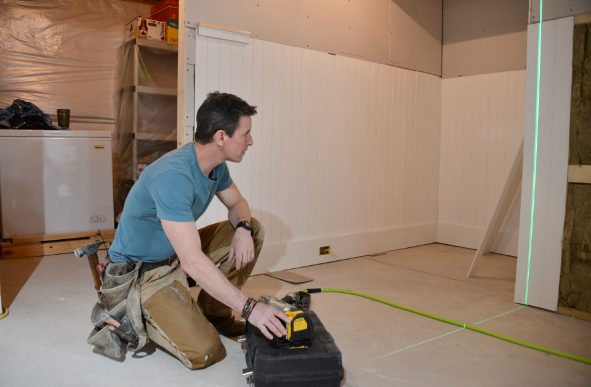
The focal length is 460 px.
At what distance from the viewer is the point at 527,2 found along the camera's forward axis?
155 inches

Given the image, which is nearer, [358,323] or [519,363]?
[519,363]

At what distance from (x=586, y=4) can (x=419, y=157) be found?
2163 mm

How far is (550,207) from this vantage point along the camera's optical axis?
8.41 ft

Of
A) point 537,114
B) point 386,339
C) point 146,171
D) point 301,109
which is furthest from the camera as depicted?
point 301,109

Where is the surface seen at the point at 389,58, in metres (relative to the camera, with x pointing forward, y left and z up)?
(4.10, -0.85, 1.21)

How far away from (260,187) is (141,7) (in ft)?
9.48

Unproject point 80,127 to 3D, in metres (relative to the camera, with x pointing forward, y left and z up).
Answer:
(4.64, 2.17, 0.67)

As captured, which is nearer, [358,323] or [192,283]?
[358,323]

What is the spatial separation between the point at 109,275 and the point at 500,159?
3.53 meters

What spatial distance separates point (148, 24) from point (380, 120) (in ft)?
7.57

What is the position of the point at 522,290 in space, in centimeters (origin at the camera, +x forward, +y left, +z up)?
(270, -134, -57)

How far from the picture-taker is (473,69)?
14.2ft

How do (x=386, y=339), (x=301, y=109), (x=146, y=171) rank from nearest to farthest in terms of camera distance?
(x=146, y=171), (x=386, y=339), (x=301, y=109)

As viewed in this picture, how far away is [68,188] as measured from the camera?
3.84 meters

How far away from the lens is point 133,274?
1.85 m

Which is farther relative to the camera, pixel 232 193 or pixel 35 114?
pixel 35 114

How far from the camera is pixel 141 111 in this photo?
166 inches

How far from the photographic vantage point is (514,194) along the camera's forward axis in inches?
139

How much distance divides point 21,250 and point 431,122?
379 cm

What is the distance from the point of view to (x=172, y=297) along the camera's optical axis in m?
1.81

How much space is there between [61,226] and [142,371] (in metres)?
2.45

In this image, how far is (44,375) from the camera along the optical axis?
176 cm
